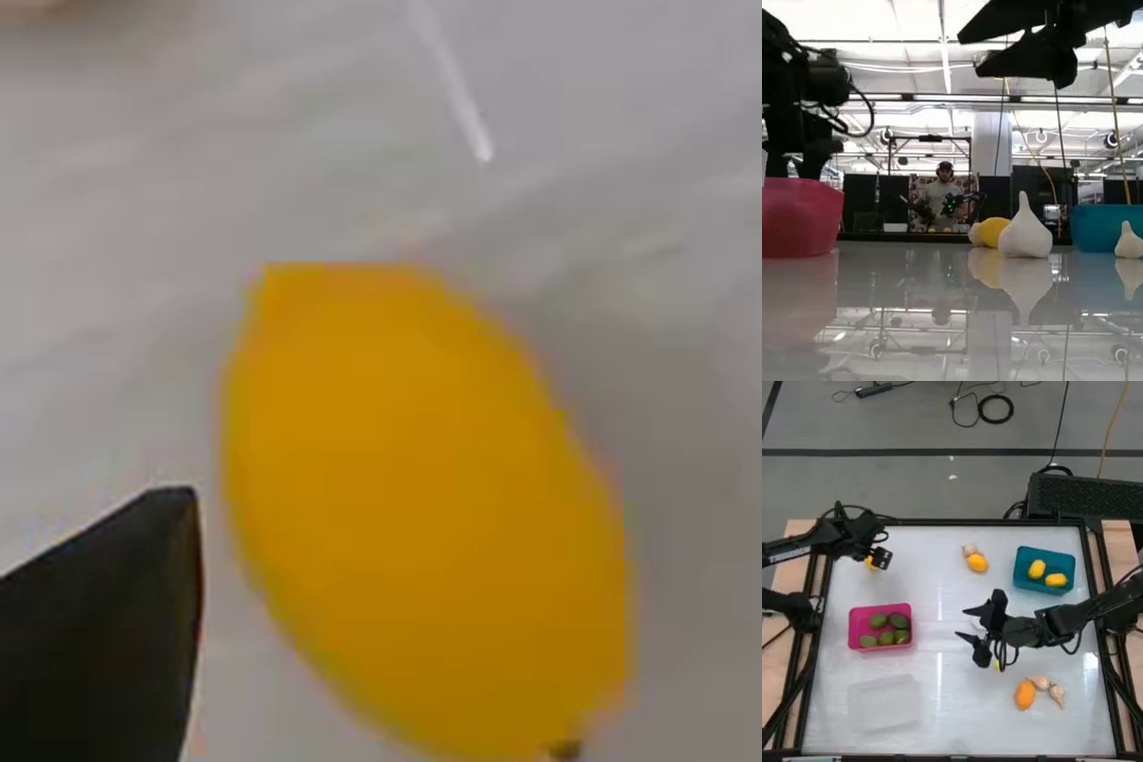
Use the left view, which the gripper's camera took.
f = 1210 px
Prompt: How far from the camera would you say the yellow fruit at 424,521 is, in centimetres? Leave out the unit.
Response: 13.9

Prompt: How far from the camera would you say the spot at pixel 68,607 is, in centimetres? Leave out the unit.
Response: 8.1

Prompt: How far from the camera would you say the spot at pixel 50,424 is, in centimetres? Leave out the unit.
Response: 18.6

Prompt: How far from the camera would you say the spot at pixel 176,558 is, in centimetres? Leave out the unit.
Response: 10.6

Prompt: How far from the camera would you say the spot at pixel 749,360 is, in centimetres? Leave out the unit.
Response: 17.7

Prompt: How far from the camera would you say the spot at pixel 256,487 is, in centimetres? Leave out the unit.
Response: 14.3

